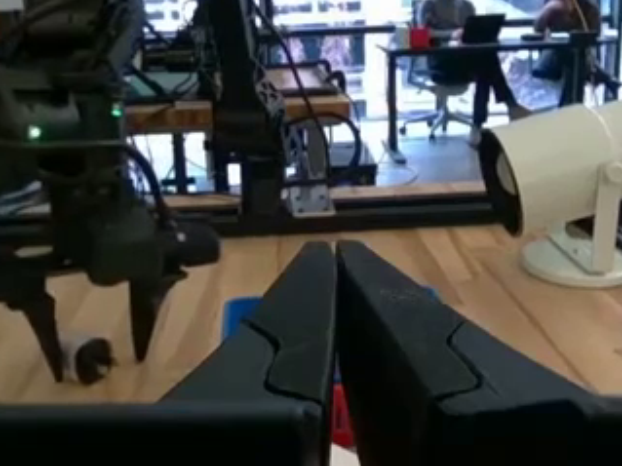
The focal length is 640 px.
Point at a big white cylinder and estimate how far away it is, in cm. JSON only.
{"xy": [570, 141], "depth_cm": 56.3}
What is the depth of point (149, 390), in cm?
45.8
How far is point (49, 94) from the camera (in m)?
0.41
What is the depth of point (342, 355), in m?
0.10
